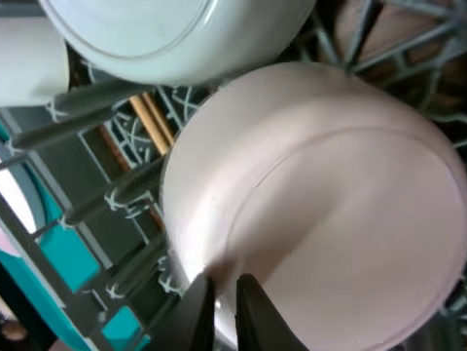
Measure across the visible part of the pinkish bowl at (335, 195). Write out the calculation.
Actual size ≈ 10.6 cm
Edge pixels: (180, 133), (457, 281)
Apparent size = √((457 − 180)² + (281 − 133)²) = 314 px
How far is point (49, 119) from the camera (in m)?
0.24
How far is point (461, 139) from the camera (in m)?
0.14
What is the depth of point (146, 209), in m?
0.28
